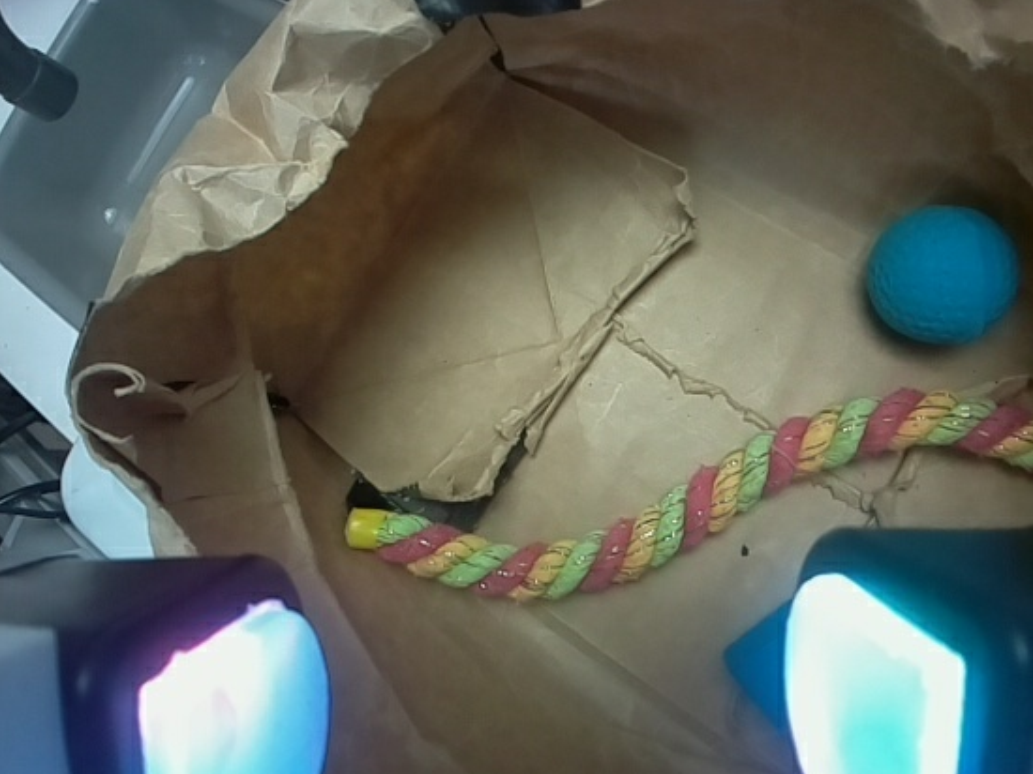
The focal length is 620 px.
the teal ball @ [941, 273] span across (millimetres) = 40
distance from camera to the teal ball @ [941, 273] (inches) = 6.4
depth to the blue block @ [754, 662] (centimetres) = 17.5
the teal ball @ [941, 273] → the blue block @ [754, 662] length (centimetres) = 12.1
